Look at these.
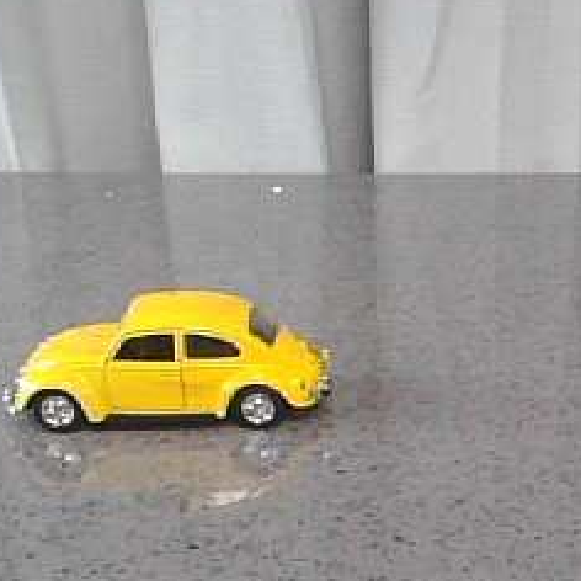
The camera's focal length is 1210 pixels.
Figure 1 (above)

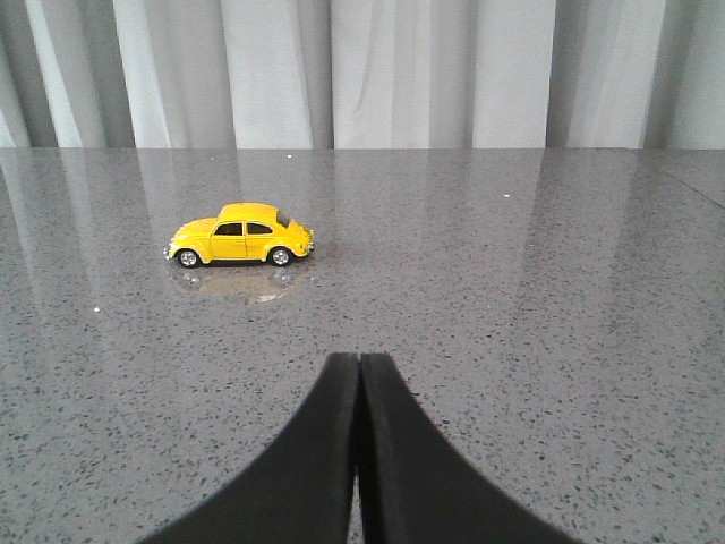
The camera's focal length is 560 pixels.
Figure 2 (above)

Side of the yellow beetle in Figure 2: left.
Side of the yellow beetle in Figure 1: left.
